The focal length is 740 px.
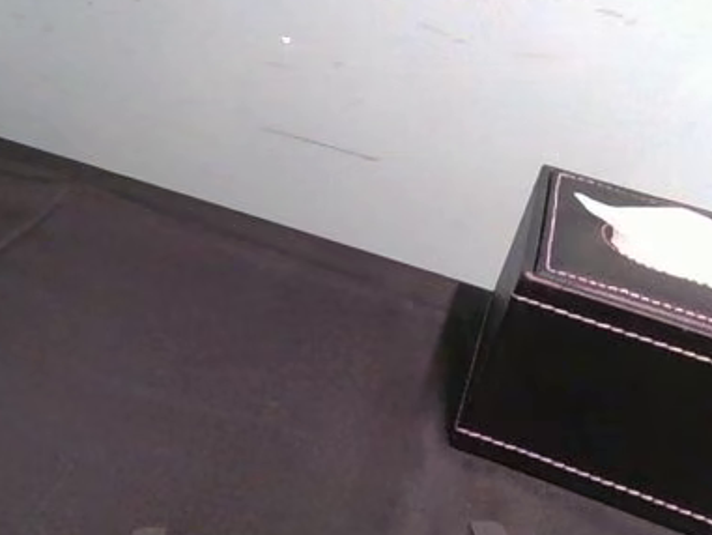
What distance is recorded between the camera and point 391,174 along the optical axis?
0.732 m

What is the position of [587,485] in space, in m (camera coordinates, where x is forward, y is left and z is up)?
(0.331, -0.101, -0.096)

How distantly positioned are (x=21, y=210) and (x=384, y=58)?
0.372 meters

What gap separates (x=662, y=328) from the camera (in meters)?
0.290

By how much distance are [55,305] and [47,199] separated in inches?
4.46

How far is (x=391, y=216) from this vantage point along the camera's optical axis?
753mm

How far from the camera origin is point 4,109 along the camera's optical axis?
813mm

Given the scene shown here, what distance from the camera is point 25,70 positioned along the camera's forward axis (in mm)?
782

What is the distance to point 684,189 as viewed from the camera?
2.204ft

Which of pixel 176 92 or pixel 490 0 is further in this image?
pixel 176 92

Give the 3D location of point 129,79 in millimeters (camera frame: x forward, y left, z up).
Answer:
(755, 235, 196)

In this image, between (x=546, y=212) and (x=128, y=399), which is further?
(x=546, y=212)

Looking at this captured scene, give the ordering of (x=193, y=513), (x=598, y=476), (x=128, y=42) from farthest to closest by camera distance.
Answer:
(x=128, y=42), (x=598, y=476), (x=193, y=513)

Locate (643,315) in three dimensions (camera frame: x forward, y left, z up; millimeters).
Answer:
(290, -107, -18)

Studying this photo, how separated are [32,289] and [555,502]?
0.275m

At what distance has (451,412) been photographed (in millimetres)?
363

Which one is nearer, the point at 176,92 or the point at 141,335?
the point at 141,335

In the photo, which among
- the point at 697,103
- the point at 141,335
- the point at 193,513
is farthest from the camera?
the point at 697,103

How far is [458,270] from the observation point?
0.761 m

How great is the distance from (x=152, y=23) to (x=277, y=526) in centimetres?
58.4

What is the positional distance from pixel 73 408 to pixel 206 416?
5.8 cm

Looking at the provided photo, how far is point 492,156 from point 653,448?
1.386 feet

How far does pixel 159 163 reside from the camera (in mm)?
793
